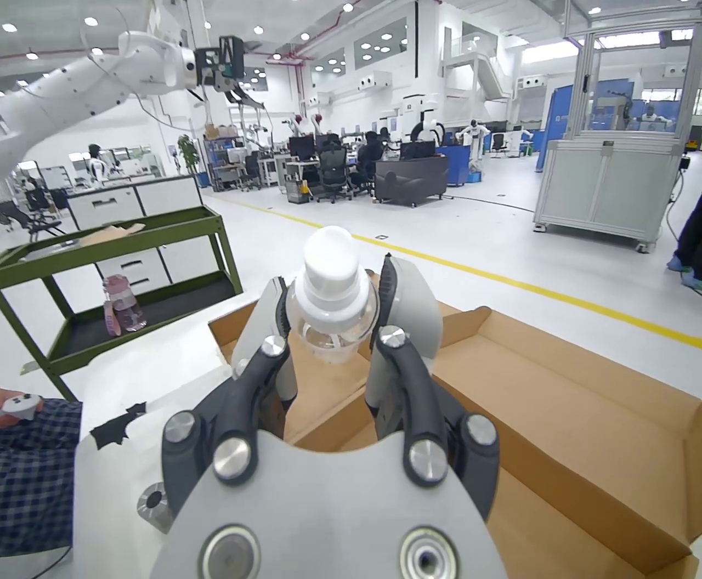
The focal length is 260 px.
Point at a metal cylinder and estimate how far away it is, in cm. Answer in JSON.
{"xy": [152, 507], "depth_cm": 27.0}
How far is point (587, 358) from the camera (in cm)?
39.3
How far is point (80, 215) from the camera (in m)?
1.456
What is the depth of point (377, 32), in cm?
499.9
